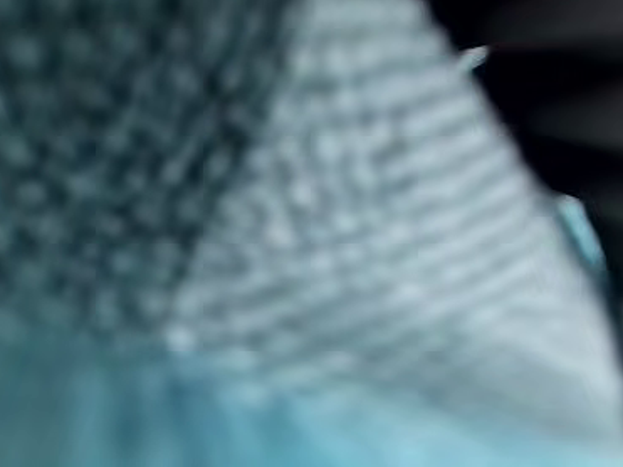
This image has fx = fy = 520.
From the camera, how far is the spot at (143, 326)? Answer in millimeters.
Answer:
89 millimeters
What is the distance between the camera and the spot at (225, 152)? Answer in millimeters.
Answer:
89 millimeters
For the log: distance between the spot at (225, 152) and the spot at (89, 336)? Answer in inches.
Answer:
1.4 inches
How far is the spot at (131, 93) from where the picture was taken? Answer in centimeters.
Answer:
6.9 centimeters
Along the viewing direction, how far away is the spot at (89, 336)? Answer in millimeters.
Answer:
75 millimeters
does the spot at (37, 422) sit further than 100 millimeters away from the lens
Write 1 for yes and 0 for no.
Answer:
0
